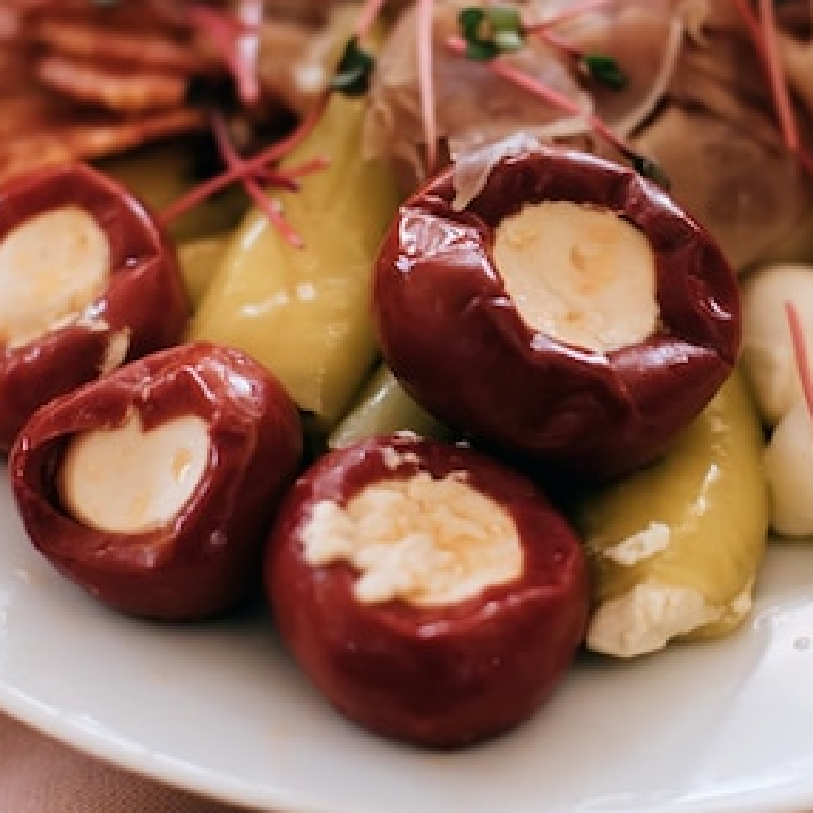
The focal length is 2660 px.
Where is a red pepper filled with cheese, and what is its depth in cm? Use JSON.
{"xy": [556, 307], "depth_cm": 28.4}
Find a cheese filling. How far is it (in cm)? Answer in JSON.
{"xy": [417, 542], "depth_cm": 27.5}
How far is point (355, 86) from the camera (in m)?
0.33
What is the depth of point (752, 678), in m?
0.28
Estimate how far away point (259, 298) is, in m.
0.31
